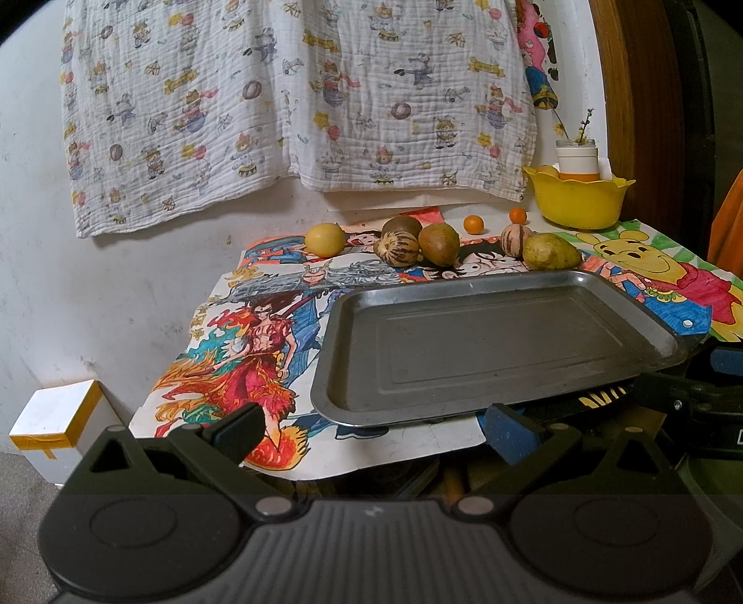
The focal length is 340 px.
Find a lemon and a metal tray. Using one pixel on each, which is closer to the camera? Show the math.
Lemon: pixel (324, 239), depth: about 51.6 cm
Metal tray: pixel (492, 344), depth: about 28.8 cm
Comparison: 28.8 < 51.6
Closer to the camera: metal tray
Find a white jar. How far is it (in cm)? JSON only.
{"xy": [577, 162], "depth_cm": 48.8}
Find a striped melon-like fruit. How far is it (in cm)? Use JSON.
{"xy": [397, 248], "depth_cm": 43.6}
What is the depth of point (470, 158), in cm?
58.7
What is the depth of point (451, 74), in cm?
50.8
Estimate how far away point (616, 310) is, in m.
0.294
